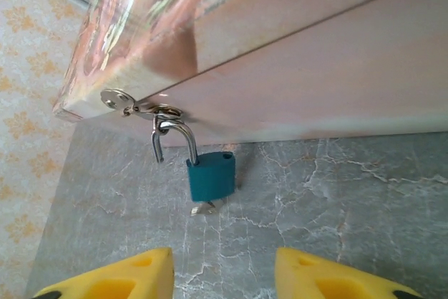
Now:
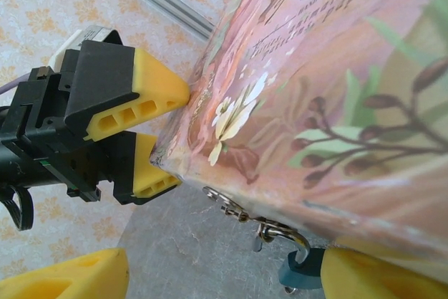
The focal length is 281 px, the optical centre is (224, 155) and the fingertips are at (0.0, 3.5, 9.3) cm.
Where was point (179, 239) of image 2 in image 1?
[105, 202]
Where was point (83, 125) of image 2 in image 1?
out of view
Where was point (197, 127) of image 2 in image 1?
[90, 59]
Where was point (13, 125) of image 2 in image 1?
out of view
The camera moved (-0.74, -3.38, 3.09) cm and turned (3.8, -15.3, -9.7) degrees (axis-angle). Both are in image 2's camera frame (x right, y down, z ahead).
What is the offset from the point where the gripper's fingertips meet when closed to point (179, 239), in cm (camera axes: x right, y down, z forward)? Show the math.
Same point in image 1: (105, 202)
Lens distortion: small
With the camera's turn undone = (105, 202) rotated by (-3.8, 15.3, 9.7) degrees = (178, 204)
Parallax in y = 204 - 239 = -35 px
Pixels from centre = 204 - 155 = 49 px
Depth = (focal length × move down - pixels from centre × move ahead) / parallax = (281 × (-3.38) - 49 × 3.09) / (-35) = (-949.78 - 151.41) / (-35) = -1101.19 / (-35) = 31.5 cm
Right of the camera = (x - centre x) × depth / focal length = (179 - 224) × 31.5 / 281 = -5.0 cm
Down from the camera = (y - centre y) × depth / focal length = (239 - 155) × 31.5 / 281 = 9.4 cm
From the fingertips = (right, down, depth) - fingertips = (-5.0, 9.4, 31.5) - (0.0, 3.5, 9.3) = (-5.0, 5.9, 22.2) cm
Between the fingers? no
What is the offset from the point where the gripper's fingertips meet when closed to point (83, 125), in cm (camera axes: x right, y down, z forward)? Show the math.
Same point in image 1: out of view, so can't triangulate
Depth by eye ≈ 14.5 cm
Right of the camera = (x - centre x) × depth / focal length = (83 - 224) × 14.5 / 281 = -7.3 cm
Down from the camera = (y - centre y) × depth / focal length = (125 - 155) × 14.5 / 281 = -1.5 cm
From the fingertips = (right, down, depth) - fingertips = (-7.3, -1.5, 14.5) - (0.0, 3.5, 9.3) = (-7.3, -5.0, 5.2) cm
Between the fingers? no
